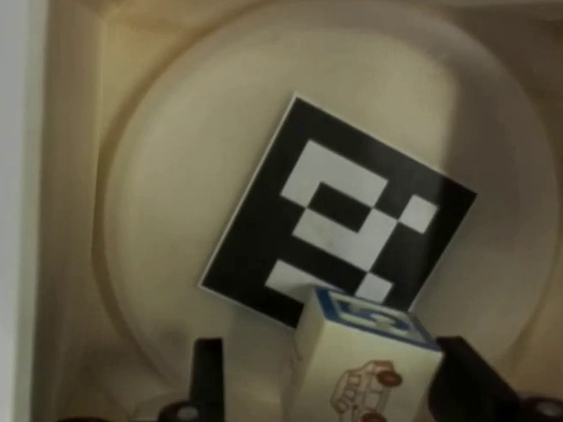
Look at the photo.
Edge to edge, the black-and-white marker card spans 5.3 cm.
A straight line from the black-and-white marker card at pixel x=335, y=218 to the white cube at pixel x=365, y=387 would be 4.4 cm long.
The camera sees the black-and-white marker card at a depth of 15.9 cm.
